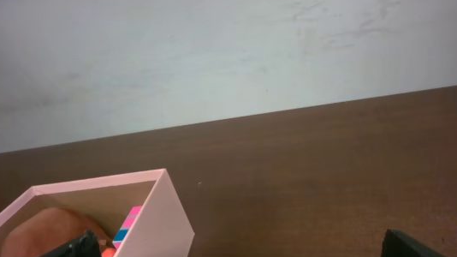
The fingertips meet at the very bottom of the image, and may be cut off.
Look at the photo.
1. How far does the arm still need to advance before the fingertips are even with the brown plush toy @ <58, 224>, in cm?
approximately 16.0 cm
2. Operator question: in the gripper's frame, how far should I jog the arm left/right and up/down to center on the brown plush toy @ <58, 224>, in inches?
left: 7.4 in / down: 5.0 in
